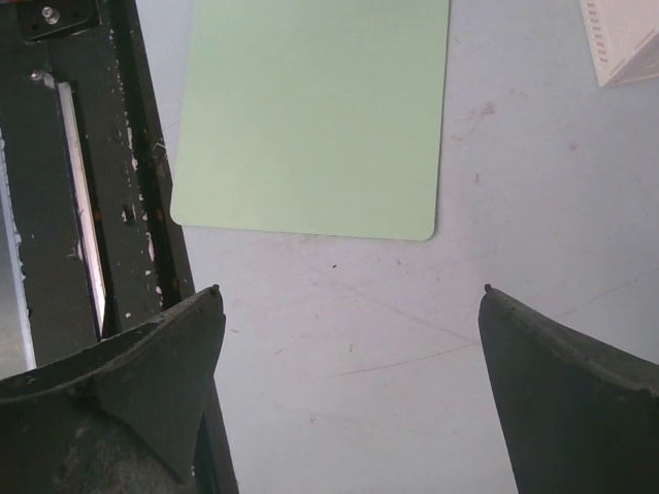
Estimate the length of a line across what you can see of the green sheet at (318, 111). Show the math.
True size ≈ 21.8 cm
Endpoints: (184, 103), (440, 120)
Size in pixels = √((440 - 184)² + (120 - 103)²) = 257 px
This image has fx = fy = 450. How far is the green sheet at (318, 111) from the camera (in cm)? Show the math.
Distance from the camera = focal length · true size / size in pixels = 450 · 21.8 / 257 = 38.2 cm
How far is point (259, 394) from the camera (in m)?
0.352
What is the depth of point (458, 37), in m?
0.359
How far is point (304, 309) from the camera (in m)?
0.354
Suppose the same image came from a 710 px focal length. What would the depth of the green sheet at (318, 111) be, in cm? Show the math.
Distance from the camera = focal length · true size / size in pixels = 710 · 21.8 / 257 = 60.2 cm
